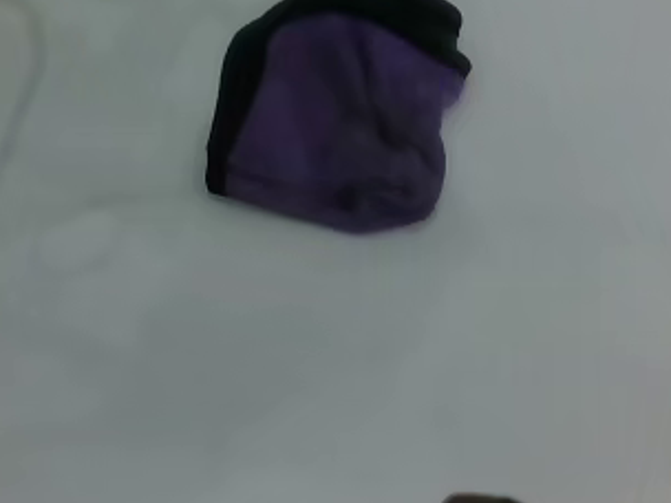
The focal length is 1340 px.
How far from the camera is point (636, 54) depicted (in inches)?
23.96

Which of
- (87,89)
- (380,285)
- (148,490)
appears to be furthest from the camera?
(87,89)

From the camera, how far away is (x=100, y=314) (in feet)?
1.739

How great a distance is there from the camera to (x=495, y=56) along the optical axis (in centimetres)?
60.5

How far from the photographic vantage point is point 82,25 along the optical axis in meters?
0.608

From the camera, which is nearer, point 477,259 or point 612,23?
point 477,259

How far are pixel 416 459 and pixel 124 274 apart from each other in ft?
0.450

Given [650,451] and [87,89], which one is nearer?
[650,451]

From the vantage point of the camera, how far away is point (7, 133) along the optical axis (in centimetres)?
57.4

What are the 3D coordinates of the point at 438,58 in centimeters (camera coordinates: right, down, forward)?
(4.4, -8.3, 58.3)

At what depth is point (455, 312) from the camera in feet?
1.764

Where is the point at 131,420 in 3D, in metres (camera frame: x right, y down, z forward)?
(-0.077, 0.064, 0.507)

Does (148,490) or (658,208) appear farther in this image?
(658,208)

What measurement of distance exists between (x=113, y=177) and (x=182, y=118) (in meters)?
0.042

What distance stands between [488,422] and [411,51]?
0.542 feet

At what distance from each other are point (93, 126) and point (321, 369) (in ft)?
0.499

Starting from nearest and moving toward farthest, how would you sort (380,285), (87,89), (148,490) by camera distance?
(148,490), (380,285), (87,89)

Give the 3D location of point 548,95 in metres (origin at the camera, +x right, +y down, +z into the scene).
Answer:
(0.091, -0.068, 0.595)

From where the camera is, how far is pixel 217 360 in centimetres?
52.1

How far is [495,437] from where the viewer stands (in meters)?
0.510

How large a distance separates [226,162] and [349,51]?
0.248 ft

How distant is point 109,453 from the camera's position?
0.499m

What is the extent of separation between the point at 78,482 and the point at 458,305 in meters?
0.163
